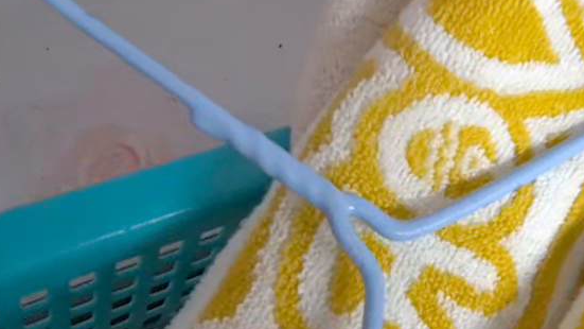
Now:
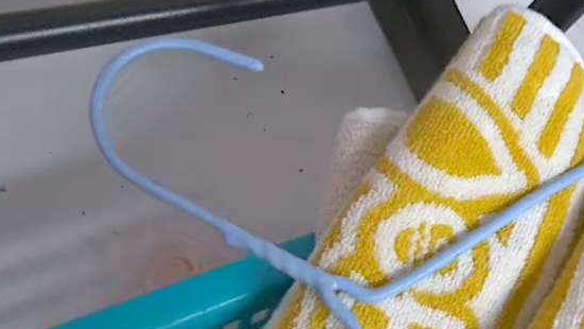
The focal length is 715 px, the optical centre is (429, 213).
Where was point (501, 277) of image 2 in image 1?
[550, 208]
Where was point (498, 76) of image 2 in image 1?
out of view
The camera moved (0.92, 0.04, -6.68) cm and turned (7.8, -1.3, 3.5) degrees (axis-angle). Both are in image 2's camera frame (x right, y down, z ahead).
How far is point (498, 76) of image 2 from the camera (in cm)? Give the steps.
Same point in image 1: out of view, so can't triangulate
Depth ≈ 25.9 cm
